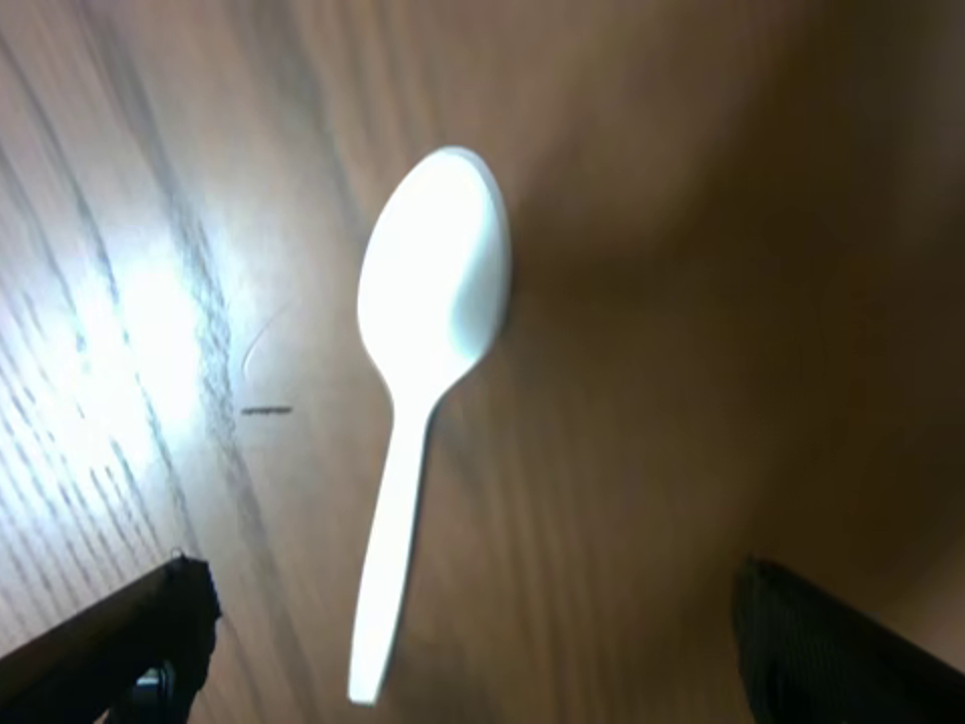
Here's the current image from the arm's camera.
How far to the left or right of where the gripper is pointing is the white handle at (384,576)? 2.4 cm to the left.
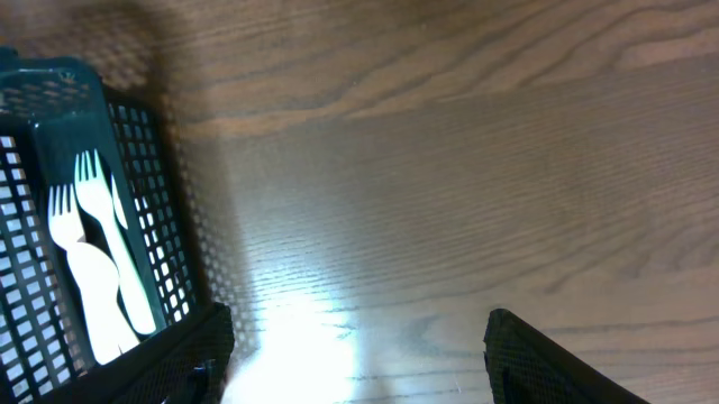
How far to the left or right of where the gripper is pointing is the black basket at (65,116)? 23.1 cm to the left.
